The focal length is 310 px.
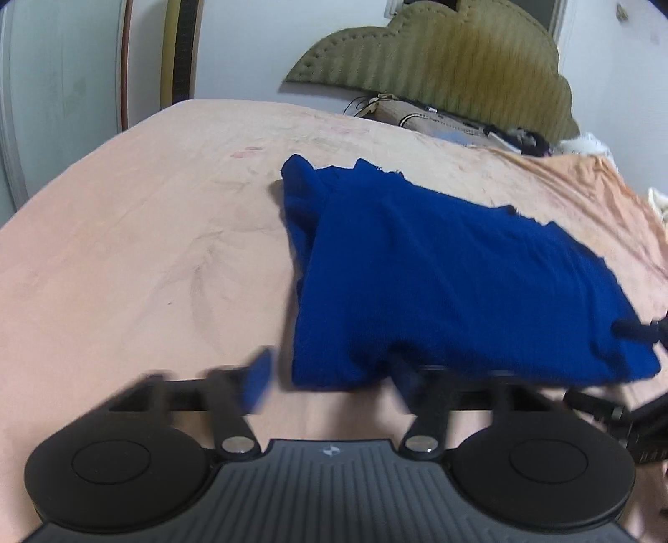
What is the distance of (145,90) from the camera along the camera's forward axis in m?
1.000

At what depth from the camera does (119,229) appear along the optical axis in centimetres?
20.5

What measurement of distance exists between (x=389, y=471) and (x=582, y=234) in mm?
603

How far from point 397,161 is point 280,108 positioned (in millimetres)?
295

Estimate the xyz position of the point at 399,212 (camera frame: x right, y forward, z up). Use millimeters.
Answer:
(58, 260, 57)

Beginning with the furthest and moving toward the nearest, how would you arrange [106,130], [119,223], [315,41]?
[315,41], [106,130], [119,223]

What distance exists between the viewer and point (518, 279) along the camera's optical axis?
0.767ft

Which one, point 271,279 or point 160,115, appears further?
point 160,115

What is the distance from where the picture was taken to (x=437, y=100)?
1307 millimetres

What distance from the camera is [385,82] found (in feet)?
3.954

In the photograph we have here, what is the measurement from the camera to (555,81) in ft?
4.106

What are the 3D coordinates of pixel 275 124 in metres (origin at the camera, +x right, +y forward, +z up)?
(-0.093, 0.465, 0.254)

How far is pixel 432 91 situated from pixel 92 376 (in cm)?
161.4

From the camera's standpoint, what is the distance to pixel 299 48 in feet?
3.468

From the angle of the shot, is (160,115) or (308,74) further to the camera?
(308,74)

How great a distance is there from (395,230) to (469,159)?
470 millimetres

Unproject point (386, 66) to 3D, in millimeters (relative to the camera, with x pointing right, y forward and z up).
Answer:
(243, 1150, 952)

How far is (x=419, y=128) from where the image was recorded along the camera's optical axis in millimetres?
944

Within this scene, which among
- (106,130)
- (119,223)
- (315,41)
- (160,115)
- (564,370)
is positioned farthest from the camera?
(315,41)

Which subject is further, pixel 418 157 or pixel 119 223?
pixel 418 157

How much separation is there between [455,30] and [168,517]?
1.693m

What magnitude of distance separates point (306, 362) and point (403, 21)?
4.903 feet

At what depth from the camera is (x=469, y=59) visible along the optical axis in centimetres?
115.3
